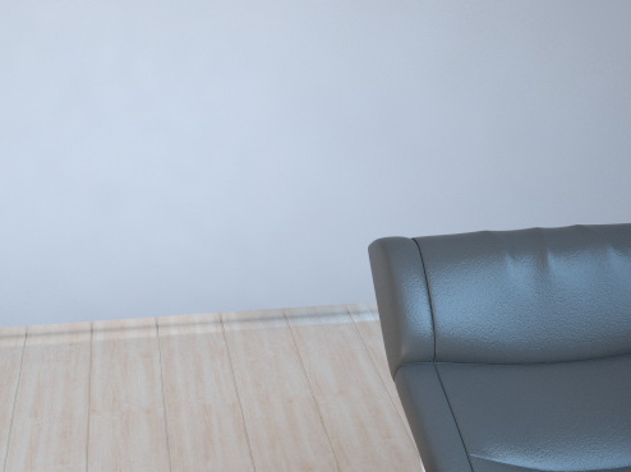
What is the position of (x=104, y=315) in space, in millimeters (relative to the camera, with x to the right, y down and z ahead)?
(-807, 305, 4281)

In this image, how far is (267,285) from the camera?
14.3 ft

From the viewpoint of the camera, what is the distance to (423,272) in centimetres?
246

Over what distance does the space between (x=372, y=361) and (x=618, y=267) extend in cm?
165

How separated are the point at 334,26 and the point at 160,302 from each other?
1228 millimetres

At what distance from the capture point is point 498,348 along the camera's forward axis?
2.46m

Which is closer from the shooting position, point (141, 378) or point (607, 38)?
point (141, 378)

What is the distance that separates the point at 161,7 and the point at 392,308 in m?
1.90

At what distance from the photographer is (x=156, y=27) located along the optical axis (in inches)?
155

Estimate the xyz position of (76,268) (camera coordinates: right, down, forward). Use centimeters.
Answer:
(-90, 12, 420)

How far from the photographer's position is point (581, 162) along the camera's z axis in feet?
14.4

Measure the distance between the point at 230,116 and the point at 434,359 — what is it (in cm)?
188

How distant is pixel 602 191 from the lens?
4453 millimetres

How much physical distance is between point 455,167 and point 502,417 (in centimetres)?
205

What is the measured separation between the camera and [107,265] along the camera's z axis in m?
4.21

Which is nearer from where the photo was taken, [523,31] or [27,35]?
[27,35]

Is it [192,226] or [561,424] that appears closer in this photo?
[561,424]

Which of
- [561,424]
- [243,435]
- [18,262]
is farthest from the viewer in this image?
[18,262]

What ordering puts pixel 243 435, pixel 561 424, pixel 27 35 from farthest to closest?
1. pixel 27 35
2. pixel 243 435
3. pixel 561 424

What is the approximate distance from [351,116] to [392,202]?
0.38m

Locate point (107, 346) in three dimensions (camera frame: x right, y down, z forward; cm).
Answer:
(-77, 41, 417)

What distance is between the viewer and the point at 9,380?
3.91 meters

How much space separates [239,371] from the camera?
3982 millimetres
